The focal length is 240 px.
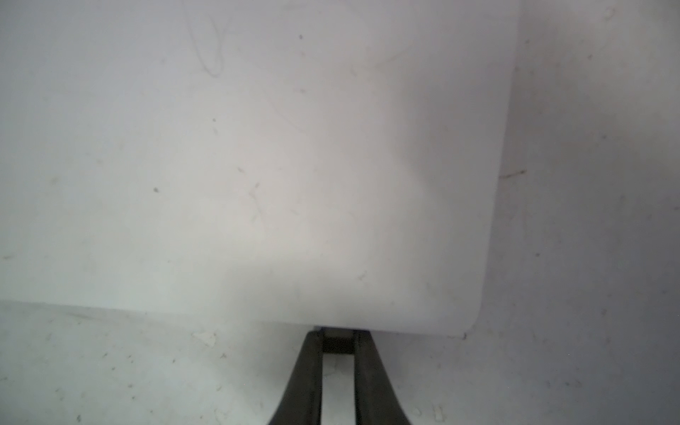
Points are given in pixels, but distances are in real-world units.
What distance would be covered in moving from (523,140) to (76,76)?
0.15 m

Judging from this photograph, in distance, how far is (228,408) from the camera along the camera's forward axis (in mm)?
99

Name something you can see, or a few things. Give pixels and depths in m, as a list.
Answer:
- wireless mouse receiver (336, 344): 0.097 m

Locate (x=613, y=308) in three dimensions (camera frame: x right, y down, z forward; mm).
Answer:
(118, 40, 101)

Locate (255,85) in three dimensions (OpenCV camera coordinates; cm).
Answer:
(-2.5, -3.5, 7.4)

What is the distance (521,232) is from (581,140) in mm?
39

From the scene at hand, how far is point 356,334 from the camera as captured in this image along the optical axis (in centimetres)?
9.0

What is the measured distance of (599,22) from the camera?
0.09m

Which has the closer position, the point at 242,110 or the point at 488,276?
the point at 242,110

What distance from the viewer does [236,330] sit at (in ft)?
0.31

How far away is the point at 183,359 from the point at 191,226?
0.05 meters

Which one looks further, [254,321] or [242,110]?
[254,321]

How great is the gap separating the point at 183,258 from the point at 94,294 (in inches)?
1.45

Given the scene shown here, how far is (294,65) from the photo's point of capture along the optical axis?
74 millimetres

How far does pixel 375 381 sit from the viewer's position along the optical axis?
0.07 metres

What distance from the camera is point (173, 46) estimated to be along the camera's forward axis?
2.90 inches

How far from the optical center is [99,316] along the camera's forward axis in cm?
9.0
